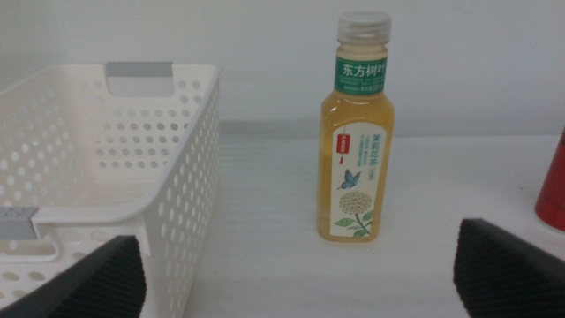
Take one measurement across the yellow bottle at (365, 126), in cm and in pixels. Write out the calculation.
Actual size ~ 5.7 cm
Endpoints: (321, 125), (393, 128)
Apparent size = sqrt((393 - 321)**2 + (128 - 125)**2) = 72 px
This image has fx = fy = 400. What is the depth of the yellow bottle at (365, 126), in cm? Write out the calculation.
Depth = focal length * actual size / apparent size = 400 * 5.7 / 72 = 31.7 cm
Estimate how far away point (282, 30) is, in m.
0.55
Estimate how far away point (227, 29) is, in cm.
54.2
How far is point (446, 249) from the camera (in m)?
0.40
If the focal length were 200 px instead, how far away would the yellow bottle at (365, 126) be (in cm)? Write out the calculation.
Depth = focal length * actual size / apparent size = 200 * 5.7 / 72 = 15.8 cm
